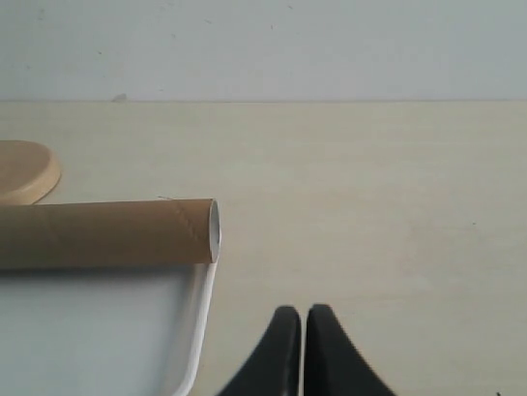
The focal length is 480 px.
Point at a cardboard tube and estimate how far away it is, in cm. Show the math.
Location: (170, 231)
Edges: (108, 202), (110, 265)
Apparent size = √((110 - 108)² + (265 - 202)²) = 63 px
Actual size ≈ 4.7 cm
Depth = focal length · actual size / apparent size = 480 · 4.7 / 63 = 35.8 cm
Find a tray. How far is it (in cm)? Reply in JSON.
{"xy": [102, 344], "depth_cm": 32.9}
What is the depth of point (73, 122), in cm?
60.4
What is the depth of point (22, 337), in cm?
33.2
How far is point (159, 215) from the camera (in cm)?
34.9
